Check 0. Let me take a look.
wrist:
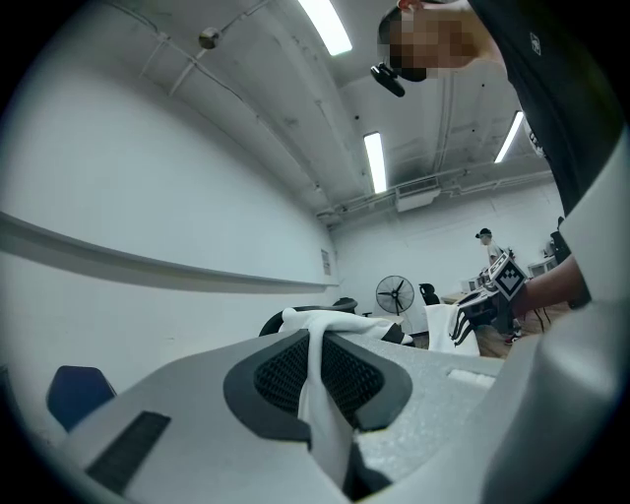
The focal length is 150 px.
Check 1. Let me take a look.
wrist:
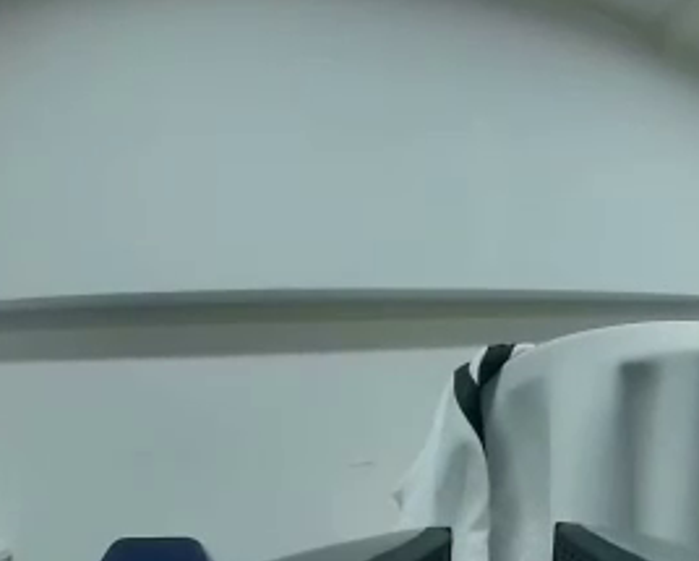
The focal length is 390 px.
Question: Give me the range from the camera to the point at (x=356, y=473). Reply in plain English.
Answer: Maybe 115 cm.

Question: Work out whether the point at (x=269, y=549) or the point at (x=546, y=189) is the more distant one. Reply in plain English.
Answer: The point at (x=546, y=189) is the more distant one.

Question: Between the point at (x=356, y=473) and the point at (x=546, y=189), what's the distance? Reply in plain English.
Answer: The distance is about 118 cm.

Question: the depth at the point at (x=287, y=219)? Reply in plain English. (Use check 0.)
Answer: It's 229 cm away.

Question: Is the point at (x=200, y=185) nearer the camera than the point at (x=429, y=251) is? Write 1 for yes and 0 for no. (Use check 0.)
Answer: 1

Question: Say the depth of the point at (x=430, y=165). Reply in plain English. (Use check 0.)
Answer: About 253 cm from the camera.

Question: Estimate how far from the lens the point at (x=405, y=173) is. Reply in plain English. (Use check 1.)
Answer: About 129 cm.

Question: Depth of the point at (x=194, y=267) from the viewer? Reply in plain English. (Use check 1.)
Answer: Around 119 cm.

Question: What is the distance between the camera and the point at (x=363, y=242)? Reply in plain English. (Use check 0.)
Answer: Depth: 375 cm.

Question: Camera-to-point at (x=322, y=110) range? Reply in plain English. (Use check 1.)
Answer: Around 134 cm.

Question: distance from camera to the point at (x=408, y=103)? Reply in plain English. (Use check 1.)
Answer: About 137 cm from the camera.

